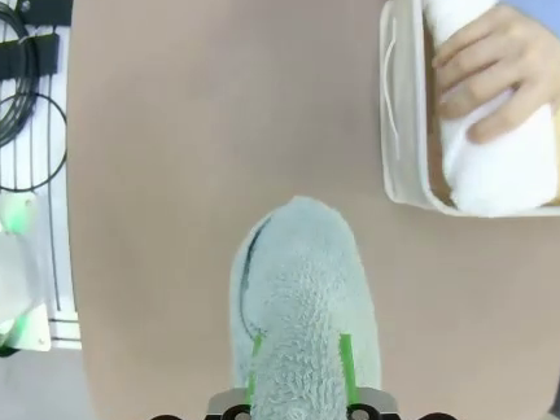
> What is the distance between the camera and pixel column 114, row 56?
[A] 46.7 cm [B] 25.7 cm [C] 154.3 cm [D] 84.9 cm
[A]
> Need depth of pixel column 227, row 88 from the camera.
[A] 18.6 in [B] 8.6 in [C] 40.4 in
[A]
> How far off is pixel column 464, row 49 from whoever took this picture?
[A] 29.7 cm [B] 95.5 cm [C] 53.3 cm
[A]
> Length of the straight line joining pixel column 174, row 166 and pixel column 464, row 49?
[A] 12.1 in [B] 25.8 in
[A]
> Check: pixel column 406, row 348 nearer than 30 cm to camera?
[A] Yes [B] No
[B]
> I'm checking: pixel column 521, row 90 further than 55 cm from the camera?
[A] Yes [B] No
[B]
